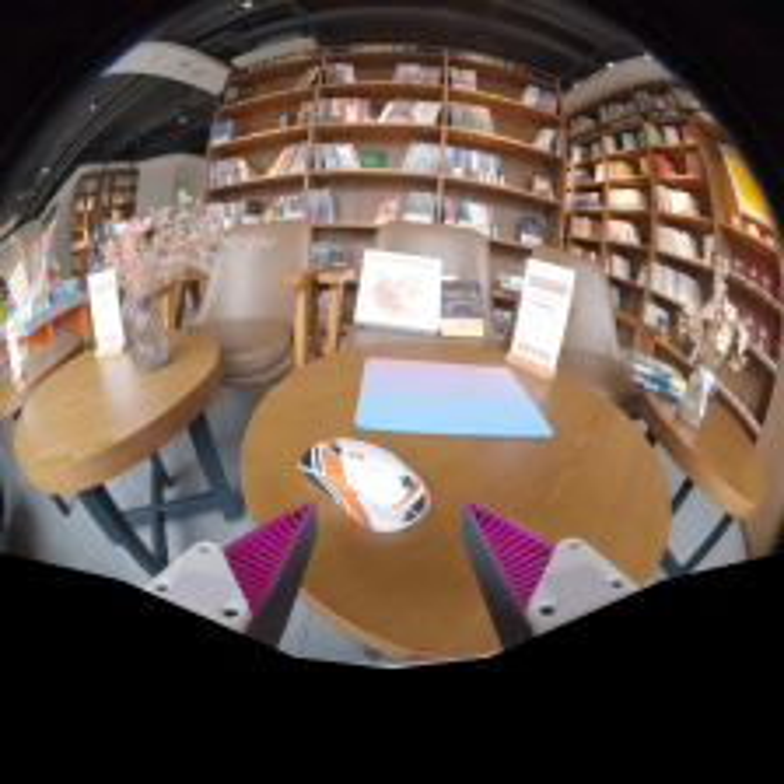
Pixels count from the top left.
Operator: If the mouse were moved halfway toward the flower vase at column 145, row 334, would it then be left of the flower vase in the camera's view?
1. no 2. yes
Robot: 1
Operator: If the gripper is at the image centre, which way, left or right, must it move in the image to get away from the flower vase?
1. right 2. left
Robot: 1
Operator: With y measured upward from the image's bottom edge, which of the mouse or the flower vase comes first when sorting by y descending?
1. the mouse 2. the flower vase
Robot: 2
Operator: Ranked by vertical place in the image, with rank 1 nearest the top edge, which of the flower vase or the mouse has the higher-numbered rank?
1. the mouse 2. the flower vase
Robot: 1
